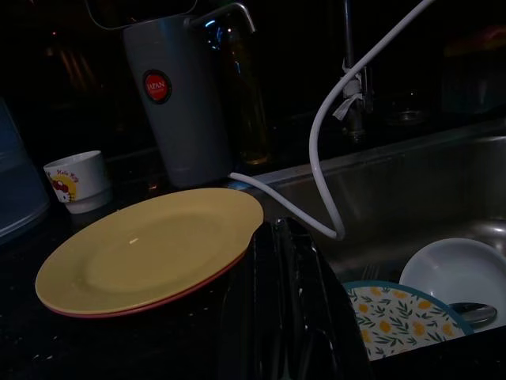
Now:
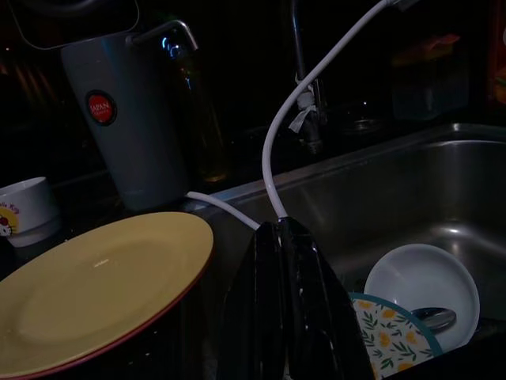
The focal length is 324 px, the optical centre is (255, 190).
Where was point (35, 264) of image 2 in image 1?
[95, 227]
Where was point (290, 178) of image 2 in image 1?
[331, 165]
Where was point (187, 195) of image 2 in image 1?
[230, 175]
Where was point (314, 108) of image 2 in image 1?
[360, 97]
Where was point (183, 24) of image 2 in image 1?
[242, 6]
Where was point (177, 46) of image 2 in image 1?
[229, 29]
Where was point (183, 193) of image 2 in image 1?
[226, 173]
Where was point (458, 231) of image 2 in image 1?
[502, 230]
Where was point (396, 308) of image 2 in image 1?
[432, 300]
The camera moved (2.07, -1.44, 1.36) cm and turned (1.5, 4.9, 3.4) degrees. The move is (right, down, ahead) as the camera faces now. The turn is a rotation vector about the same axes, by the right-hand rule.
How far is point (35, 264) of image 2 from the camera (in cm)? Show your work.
Match in image 1: (95, 227)
Lens distortion: small
Without the rotation = (95, 227) rotated by (-1.5, -4.9, -3.4) degrees = (61, 248)
Parallax in x = 61 - 35 = 26 px
Pixels from centre = 61 - 255 = -194 px
Depth = (focal length × move right - pixels from centre × move ahead) / parallax = (324 × 2.07 - (-194) × 1.36) / 26 = (670.68 - (-263.84)) / 26 = 934.52 / 26 = 35.9 cm
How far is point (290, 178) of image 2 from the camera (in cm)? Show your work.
Match in image 1: (331, 165)
Lens distortion: small
Without the rotation = (331, 165) rotated by (-1.5, -4.9, -3.4) degrees = (301, 170)
Parallax in x = 301 - 290 = 11 px
Pixels from centre = 301 - 255 = 46 px
Depth = (focal length × move right - pixels from centre × move ahead) / parallax = (324 × 2.07 - 46 × 1.36) / 11 = (670.68 - 62.56) / 11 = 608.12 / 11 = 55.3 cm
